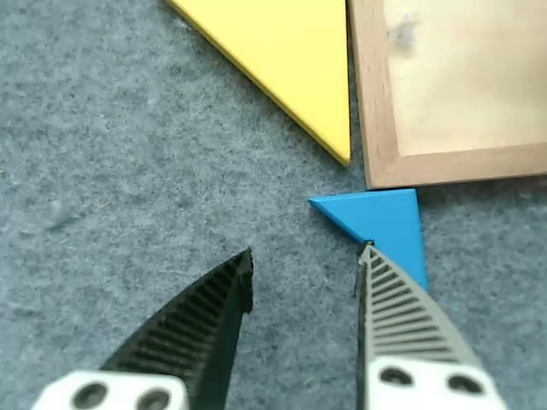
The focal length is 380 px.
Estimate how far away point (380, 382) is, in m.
0.070
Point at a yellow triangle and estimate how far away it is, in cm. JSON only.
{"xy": [285, 43], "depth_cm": 12.6}
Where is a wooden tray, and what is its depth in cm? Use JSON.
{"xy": [453, 72], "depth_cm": 12.9}
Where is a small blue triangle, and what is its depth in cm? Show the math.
Position in the image: (385, 217)
Endpoints: (371, 239), (408, 189)
Size in pixels = √((408 − 371)² + (239 − 189)²) = 62 px
Actual size ≈ 1.9 cm
Distance from the camera = focal length × actual size ÷ size in pixels = 380 × 1.9 ÷ 62 = 11.6 cm
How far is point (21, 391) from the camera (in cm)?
13.6
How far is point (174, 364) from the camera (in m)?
0.081
